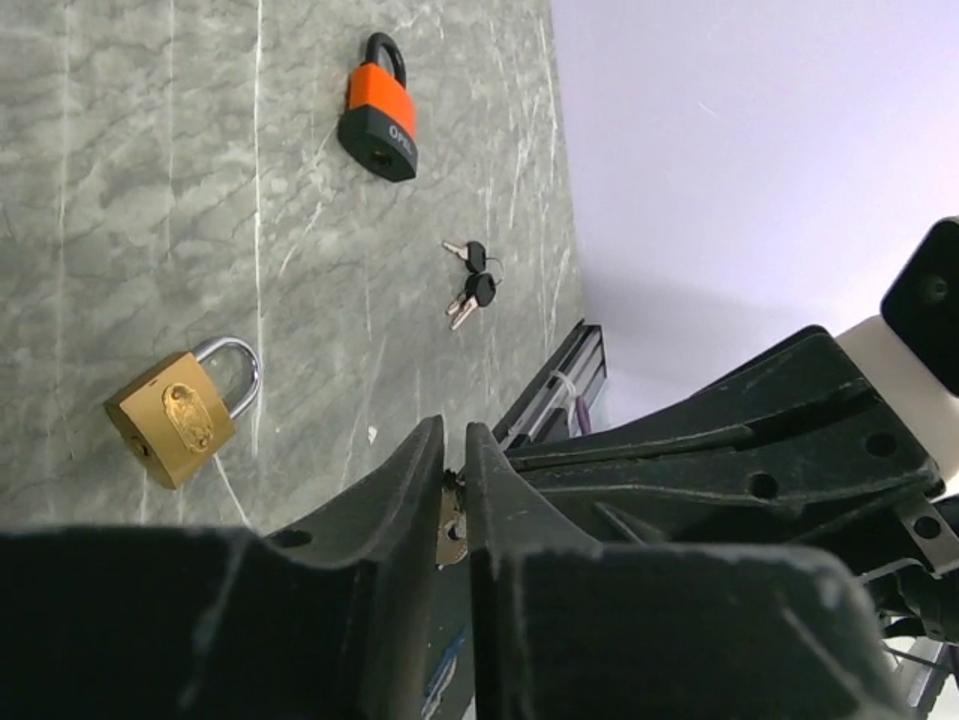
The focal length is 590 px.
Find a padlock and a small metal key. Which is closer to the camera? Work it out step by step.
Padlock: pixel (171, 416), depth: about 19.3 cm
Small metal key: pixel (477, 293), depth: about 40.8 cm
Compare the depths: 19.3 < 40.8
Closer: padlock
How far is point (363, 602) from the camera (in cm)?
6.1
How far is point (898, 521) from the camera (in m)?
0.164
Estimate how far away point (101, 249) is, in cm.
18.4
